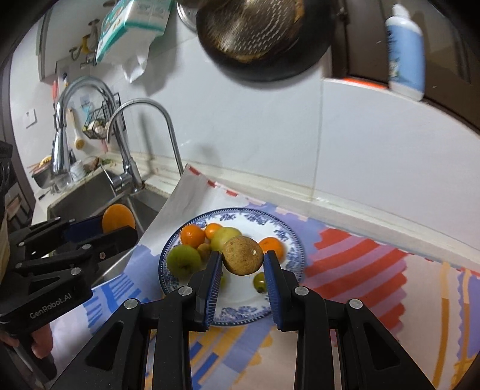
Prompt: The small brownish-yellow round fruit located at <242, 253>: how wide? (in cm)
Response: 2.6 centimetres

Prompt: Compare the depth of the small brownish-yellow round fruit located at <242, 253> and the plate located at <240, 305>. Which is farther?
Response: The plate

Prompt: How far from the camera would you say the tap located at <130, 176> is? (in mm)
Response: 479 millimetres

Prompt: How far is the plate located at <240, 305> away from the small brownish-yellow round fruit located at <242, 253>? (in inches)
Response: 5.2 inches

